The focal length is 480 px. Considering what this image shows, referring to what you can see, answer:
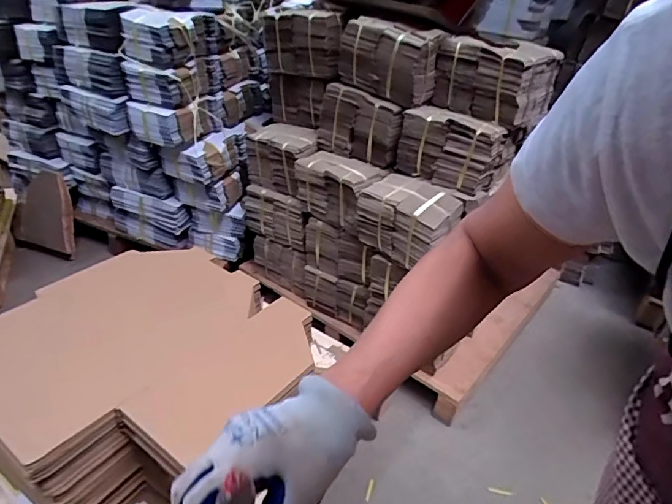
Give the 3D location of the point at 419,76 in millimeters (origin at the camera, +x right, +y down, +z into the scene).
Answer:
(221, -468, 1290)

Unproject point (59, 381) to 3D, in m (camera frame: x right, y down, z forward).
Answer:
(-0.572, 0.267, 1.003)

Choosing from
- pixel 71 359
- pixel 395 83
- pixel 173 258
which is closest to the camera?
pixel 71 359

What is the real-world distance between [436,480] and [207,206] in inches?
44.87

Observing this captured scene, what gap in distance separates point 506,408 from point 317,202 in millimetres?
987

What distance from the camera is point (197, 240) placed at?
1845 mm

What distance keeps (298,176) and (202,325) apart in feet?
1.828

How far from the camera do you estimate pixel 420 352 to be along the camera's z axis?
1.273 ft

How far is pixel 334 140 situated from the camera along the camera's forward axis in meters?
1.486

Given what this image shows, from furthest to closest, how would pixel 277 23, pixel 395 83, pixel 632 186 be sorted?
pixel 277 23
pixel 395 83
pixel 632 186

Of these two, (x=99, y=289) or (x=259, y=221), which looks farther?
(x=259, y=221)

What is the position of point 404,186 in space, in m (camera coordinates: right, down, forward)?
(0.183, -0.175, 1.282)

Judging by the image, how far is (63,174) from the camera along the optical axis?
6.032 ft

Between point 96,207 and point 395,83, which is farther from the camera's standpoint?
point 96,207

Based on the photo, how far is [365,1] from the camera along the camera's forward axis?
1.397 m

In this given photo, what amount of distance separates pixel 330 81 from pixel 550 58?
0.613m

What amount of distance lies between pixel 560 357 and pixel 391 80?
51.14 inches

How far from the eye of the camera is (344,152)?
1.475m

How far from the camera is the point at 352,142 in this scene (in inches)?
56.95

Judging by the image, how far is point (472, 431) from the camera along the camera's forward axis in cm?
148.2

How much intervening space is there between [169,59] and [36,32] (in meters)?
0.450

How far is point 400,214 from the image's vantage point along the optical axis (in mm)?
1240

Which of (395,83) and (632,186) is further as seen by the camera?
(395,83)
